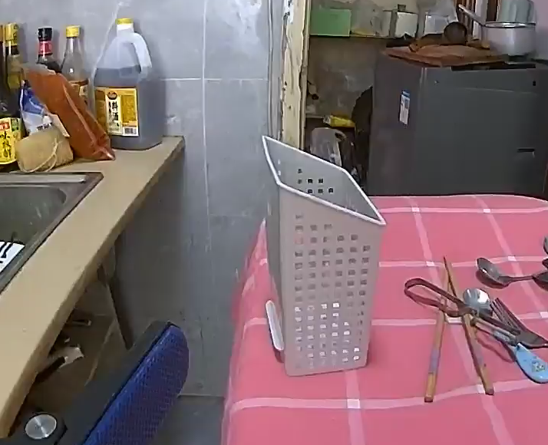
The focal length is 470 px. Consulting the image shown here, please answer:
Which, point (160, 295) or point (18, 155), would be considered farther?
point (160, 295)

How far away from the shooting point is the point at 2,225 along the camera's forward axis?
0.76 m

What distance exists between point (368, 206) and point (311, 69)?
1.97 metres

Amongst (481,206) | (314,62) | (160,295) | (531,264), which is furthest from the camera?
(314,62)

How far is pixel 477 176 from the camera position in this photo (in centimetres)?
137.3

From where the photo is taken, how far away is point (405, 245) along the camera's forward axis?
54.9 cm

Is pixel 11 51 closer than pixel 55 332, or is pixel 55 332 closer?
pixel 55 332

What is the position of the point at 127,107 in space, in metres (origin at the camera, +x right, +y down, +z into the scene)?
(-0.286, -0.209, 0.850)

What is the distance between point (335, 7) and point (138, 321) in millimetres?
1526

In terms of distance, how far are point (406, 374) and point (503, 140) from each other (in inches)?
47.04

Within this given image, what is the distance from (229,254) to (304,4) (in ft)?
1.86

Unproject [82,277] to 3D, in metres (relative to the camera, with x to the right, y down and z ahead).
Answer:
(-0.217, 0.062, 0.498)

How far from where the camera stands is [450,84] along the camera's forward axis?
124.8cm

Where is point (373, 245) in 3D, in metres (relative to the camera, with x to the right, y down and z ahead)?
(0.069, 0.016, 0.325)

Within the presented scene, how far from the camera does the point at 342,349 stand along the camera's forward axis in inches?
14.49

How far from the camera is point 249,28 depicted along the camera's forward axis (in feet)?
2.88

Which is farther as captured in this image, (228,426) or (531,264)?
(531,264)

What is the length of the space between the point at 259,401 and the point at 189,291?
2.660 ft

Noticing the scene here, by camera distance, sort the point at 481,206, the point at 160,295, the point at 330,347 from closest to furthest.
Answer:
1. the point at 330,347
2. the point at 481,206
3. the point at 160,295

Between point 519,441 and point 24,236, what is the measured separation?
796 mm

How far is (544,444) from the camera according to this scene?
0.27 metres

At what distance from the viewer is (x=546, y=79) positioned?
1.25m

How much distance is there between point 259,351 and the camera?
15.86 inches
